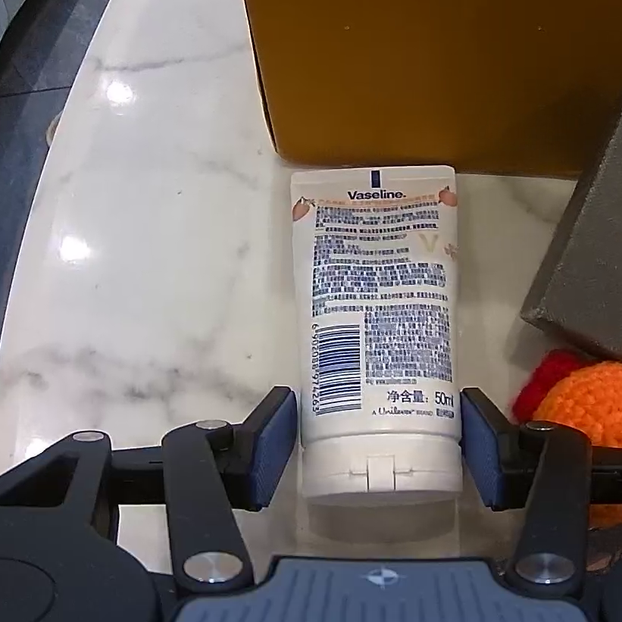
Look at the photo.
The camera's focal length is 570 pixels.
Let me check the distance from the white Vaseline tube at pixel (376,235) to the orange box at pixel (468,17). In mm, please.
60 millimetres

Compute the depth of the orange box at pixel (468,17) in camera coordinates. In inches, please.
5.1 inches

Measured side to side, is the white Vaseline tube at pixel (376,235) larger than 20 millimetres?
yep

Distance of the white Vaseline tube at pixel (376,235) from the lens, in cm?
14.1 centimetres

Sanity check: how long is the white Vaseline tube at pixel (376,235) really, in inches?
3.3 inches

